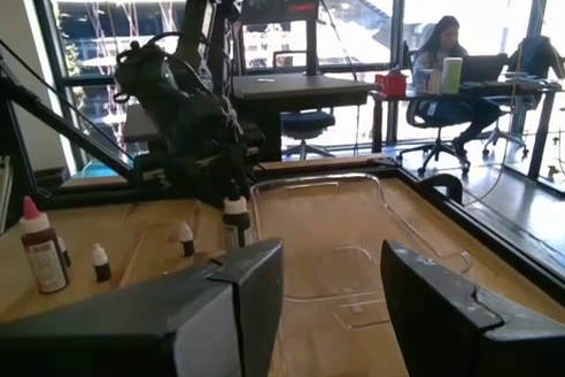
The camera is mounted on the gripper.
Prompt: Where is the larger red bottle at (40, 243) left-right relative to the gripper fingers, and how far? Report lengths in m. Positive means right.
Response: -0.31

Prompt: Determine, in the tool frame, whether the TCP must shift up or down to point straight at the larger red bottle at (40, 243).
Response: down

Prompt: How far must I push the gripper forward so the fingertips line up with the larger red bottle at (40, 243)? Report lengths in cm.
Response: 28

